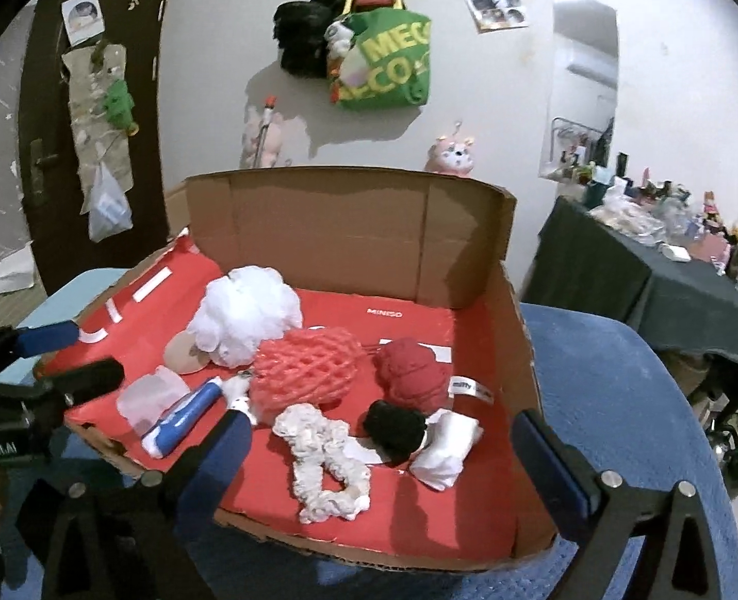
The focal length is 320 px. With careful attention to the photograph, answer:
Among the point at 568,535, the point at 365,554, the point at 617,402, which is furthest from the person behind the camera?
the point at 617,402

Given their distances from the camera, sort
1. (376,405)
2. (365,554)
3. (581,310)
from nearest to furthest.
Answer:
(365,554), (376,405), (581,310)

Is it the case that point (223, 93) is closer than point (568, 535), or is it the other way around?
point (568, 535)

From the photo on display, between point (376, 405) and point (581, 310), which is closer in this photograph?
point (376, 405)

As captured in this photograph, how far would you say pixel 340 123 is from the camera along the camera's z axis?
41.79 inches

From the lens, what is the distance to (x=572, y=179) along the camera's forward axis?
0.949 metres

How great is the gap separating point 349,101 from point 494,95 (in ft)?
1.684

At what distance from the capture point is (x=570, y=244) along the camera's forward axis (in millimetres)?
894

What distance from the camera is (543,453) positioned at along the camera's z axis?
0.245ft

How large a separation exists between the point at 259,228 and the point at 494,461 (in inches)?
12.24

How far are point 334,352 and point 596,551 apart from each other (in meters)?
0.170

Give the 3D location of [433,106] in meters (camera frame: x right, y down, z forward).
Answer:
(0.222, -0.701, 0.967)

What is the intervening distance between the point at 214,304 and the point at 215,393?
64 millimetres

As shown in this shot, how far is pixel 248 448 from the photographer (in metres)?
0.099

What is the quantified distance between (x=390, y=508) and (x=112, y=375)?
0.544 feet

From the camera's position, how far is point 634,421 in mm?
193

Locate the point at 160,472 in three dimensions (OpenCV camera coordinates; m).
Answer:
(-0.057, 0.045, 0.062)

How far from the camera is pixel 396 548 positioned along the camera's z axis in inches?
5.03

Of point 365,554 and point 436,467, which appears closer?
point 365,554

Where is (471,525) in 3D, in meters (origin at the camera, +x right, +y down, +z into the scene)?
(0.056, 0.125, 0.136)

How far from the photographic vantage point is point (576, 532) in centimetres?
5.0

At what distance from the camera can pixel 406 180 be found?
273 millimetres

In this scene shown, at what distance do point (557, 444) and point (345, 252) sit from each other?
0.908 feet
